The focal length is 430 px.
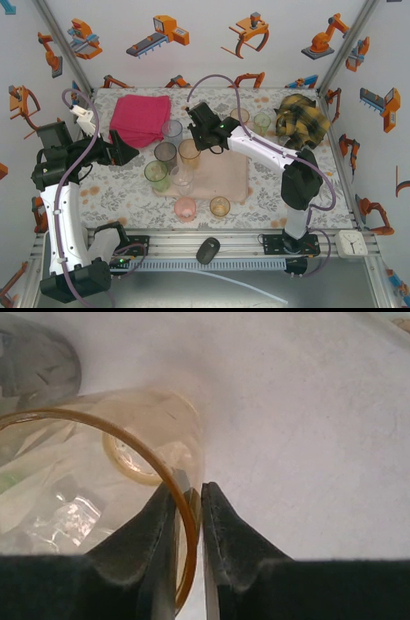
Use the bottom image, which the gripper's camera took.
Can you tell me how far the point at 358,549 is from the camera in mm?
288

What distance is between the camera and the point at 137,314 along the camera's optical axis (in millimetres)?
259

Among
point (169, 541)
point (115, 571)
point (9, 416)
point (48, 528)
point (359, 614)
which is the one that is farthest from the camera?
point (48, 528)

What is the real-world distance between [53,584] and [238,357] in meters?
0.237

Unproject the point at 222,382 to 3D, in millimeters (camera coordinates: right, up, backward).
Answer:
(11, 53, -266)

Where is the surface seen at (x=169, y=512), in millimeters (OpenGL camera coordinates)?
(-10, -12, -114)

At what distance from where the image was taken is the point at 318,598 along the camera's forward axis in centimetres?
3.9

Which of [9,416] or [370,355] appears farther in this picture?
[370,355]

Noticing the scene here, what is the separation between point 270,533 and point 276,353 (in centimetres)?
18.4

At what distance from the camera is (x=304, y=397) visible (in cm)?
26.4

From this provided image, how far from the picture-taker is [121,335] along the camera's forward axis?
0.263m

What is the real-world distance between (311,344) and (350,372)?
29 millimetres

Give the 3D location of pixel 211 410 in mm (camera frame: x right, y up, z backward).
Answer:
(4, 36, -272)

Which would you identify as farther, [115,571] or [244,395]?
[244,395]

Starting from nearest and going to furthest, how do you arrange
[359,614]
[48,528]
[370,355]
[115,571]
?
[359,614] < [115,571] < [48,528] < [370,355]

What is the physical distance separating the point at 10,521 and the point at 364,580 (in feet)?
0.500

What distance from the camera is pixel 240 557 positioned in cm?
8.4

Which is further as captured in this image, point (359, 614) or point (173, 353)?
point (173, 353)

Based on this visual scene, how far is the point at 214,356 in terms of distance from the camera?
0.262m

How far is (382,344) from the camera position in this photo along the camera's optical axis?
251mm

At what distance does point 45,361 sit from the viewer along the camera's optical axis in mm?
213

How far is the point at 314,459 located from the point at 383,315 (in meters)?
0.095

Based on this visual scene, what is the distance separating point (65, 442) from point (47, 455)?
0.040 feet
